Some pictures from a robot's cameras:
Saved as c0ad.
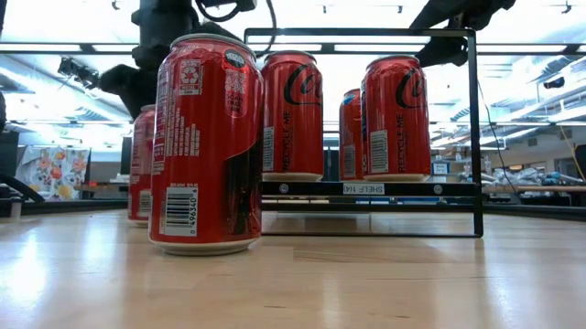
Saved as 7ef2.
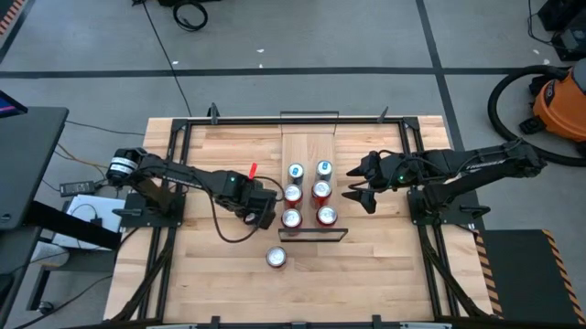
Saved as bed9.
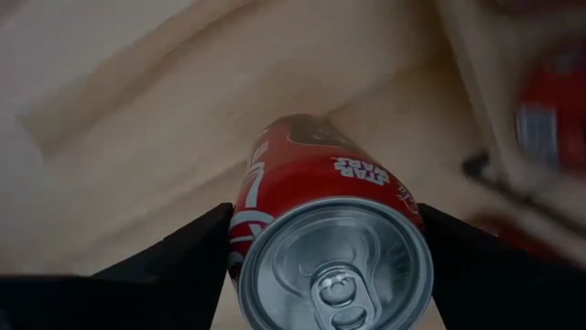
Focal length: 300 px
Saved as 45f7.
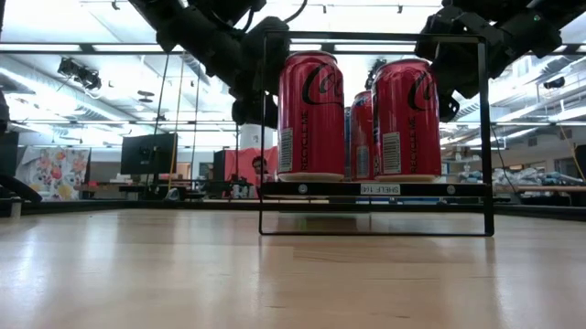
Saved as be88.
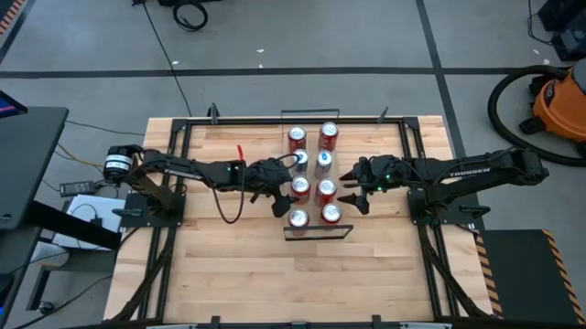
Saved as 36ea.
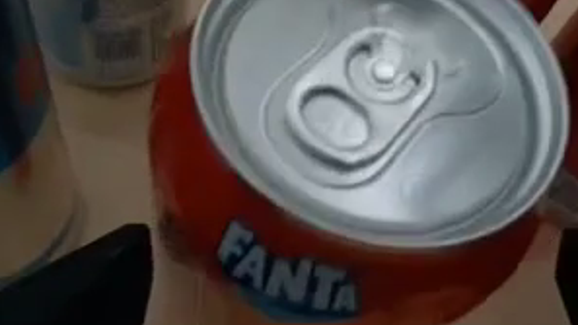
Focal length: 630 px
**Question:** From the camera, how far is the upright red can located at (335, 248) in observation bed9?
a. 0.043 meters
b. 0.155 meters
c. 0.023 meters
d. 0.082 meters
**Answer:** d

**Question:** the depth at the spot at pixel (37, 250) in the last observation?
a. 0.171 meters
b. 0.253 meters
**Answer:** a

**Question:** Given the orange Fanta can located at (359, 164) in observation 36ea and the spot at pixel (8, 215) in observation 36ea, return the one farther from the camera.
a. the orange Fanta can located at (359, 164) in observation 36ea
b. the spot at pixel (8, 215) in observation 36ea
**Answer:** b

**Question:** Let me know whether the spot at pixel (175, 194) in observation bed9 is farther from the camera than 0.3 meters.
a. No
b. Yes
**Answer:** a

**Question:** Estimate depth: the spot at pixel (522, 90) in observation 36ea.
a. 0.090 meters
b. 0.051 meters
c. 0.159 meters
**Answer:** a

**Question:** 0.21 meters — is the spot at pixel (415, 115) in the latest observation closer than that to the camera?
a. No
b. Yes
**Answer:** b

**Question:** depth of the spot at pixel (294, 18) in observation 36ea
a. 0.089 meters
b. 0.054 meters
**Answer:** a

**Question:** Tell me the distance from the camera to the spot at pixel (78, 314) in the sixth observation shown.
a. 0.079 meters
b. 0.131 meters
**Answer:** a

